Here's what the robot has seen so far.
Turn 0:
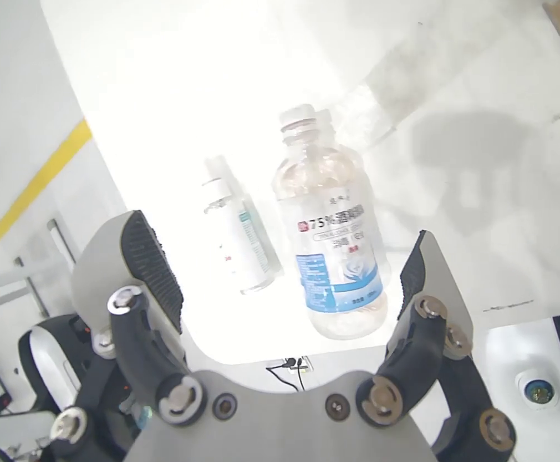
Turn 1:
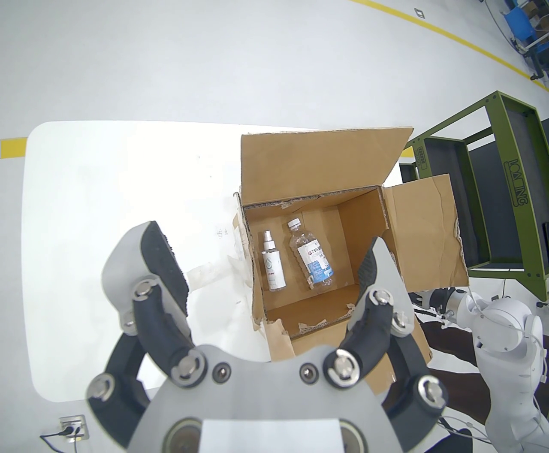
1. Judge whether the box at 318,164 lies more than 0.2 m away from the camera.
Yes.
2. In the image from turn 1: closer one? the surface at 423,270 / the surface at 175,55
The surface at 423,270 is nearer the lens.
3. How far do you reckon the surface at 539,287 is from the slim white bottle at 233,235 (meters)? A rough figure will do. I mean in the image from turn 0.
Close to 0.26 m.
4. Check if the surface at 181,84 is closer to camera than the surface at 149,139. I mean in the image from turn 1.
No.
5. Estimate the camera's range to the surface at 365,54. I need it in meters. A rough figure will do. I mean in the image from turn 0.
It's about 0.20 m away.
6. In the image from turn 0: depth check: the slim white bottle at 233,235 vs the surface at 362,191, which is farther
The slim white bottle at 233,235 sits farther back.
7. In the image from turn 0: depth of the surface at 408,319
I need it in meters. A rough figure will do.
0.09 m.
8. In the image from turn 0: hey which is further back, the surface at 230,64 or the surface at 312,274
The surface at 230,64, I'd say.
